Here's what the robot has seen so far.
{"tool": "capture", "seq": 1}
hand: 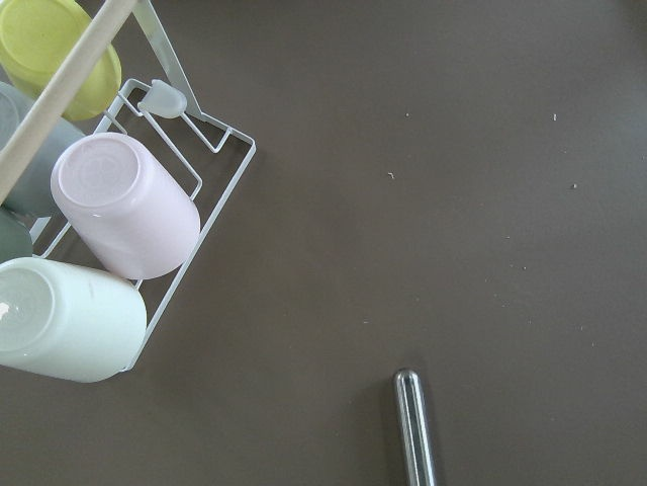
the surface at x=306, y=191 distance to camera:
43.7 centimeters
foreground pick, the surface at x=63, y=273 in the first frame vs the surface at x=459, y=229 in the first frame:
the surface at x=63, y=273 in the first frame
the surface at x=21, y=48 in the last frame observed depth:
27.6 centimeters
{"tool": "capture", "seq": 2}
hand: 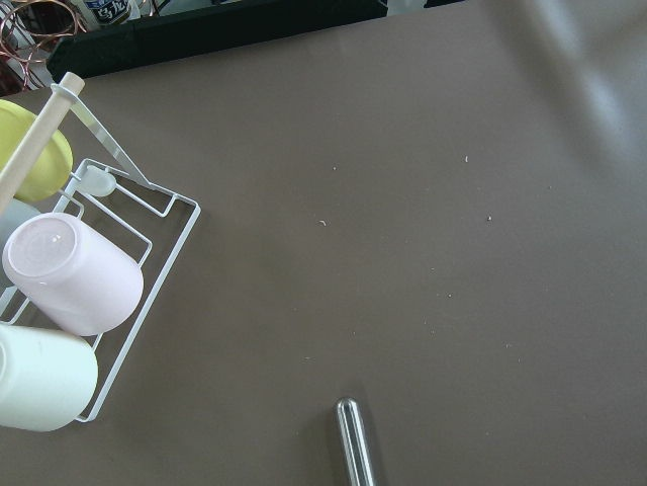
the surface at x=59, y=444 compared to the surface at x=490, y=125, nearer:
the surface at x=59, y=444
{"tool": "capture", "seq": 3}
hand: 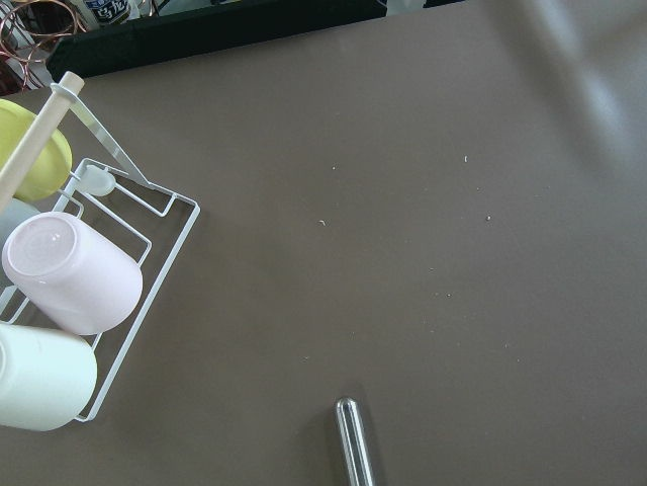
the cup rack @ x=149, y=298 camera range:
46.1 centimeters
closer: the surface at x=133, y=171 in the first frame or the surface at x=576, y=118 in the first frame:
the surface at x=133, y=171 in the first frame
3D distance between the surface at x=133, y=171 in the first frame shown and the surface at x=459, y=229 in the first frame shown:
29.2 centimeters
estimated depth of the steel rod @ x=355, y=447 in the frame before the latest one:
42.3 centimeters
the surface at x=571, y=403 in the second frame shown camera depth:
45.5 centimeters
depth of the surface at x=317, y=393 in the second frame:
44.9 centimeters
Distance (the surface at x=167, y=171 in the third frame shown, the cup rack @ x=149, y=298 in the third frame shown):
13.9 centimeters
